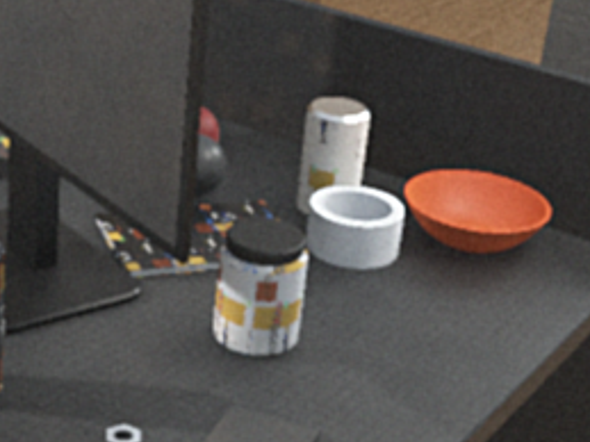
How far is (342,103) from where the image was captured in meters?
1.470

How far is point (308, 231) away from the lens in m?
1.418

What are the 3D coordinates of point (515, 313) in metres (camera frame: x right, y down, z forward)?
(0.216, 0.091, 1.339)

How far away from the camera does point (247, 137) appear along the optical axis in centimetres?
168.0

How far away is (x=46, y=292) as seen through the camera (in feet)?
4.127

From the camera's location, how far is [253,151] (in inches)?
64.68

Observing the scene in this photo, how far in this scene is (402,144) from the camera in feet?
5.548

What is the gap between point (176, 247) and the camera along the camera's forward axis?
106.8 cm

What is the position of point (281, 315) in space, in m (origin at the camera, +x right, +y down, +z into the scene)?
(-0.012, 0.083, 1.195)

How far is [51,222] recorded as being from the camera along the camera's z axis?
128.4 cm

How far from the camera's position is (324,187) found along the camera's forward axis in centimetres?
146.4
